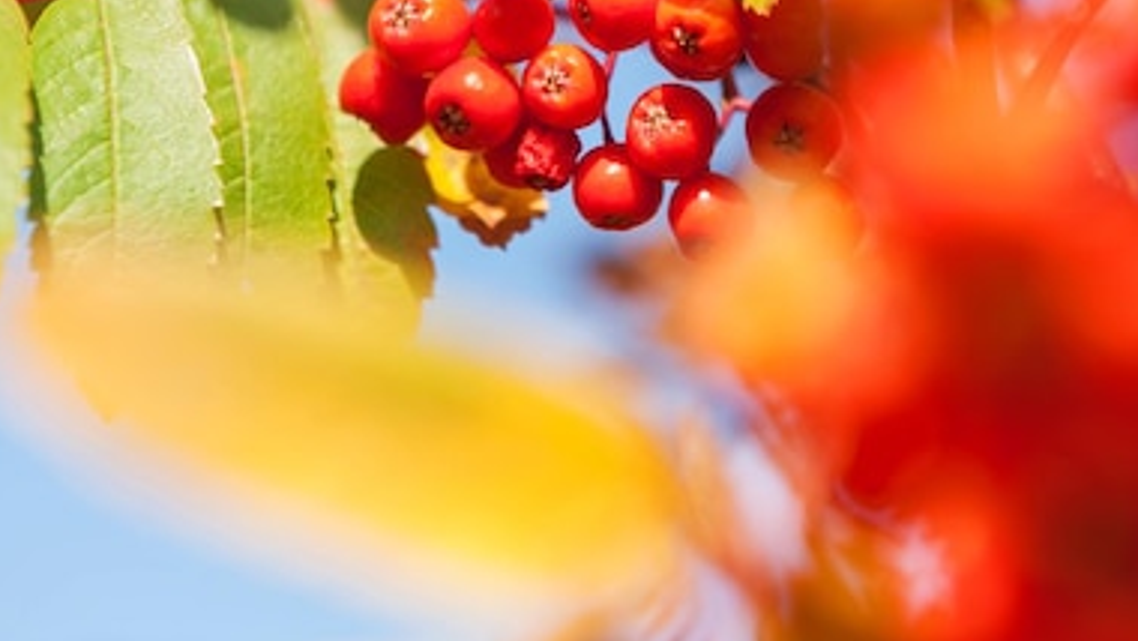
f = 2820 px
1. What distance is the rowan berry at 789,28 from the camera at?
28.7cm
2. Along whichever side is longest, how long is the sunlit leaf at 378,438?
3.9cm
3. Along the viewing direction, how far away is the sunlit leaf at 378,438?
16.2cm
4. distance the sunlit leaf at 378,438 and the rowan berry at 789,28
13.1cm
